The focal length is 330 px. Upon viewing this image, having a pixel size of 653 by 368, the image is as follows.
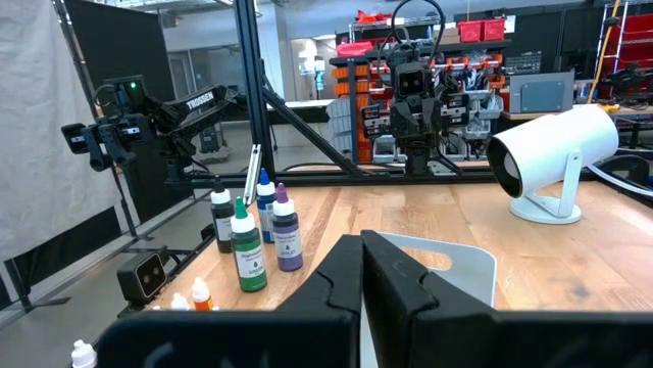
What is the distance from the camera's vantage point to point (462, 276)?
30.0 centimetres

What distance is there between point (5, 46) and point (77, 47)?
0.422 meters

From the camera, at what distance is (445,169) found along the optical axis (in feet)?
2.520

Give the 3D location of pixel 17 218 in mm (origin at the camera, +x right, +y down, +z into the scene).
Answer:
(-1931, 185, 2025)

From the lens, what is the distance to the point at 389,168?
2.613 feet

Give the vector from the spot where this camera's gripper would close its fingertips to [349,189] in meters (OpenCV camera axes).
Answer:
(0.033, -0.015, 0.627)

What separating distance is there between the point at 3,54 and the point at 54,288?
1.527 meters

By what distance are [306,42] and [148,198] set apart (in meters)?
2.757

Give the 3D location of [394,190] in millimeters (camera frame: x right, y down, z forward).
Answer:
(138, 5, 708)

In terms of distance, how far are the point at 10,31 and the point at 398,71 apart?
2.560 metres

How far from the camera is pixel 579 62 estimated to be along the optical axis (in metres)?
4.285

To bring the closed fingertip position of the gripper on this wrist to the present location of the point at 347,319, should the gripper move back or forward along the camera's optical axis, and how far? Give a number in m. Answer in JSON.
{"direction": "back", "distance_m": 0.074}

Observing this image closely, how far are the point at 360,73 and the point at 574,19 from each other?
3.545 m

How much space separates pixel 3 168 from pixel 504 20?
10.446 ft

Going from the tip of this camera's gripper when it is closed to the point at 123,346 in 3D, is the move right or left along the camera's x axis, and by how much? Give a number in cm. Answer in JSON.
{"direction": "left", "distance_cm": 3.3}

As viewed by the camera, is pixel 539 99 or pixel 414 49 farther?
pixel 539 99

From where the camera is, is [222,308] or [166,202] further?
[166,202]

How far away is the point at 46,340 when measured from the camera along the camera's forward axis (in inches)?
71.17

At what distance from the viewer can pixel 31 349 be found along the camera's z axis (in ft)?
5.770

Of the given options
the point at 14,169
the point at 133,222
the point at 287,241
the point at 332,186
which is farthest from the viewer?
the point at 133,222

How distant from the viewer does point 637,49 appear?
133.02 inches

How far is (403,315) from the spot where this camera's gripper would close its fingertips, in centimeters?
4.6

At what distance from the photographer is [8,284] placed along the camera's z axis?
2108 millimetres

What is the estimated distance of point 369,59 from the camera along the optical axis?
2465mm

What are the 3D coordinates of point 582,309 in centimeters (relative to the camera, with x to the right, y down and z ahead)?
(26.1, 12.5, 33.9)

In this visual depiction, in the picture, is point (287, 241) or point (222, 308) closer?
point (222, 308)

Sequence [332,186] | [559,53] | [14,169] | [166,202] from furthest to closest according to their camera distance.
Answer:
[559,53] > [166,202] > [14,169] > [332,186]
